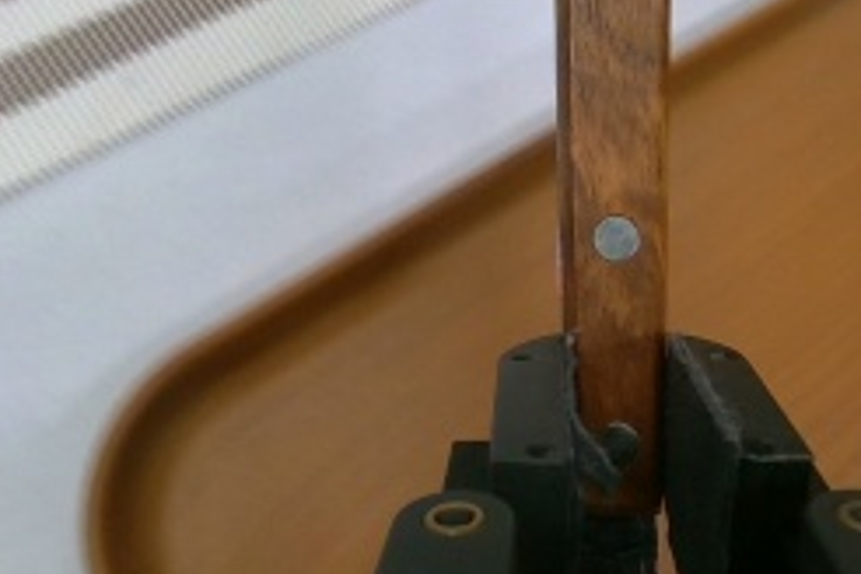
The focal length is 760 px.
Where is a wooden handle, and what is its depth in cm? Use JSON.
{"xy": [607, 376], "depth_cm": 10.2}
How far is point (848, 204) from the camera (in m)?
0.178
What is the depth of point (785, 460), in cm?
7.7
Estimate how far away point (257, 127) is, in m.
0.155
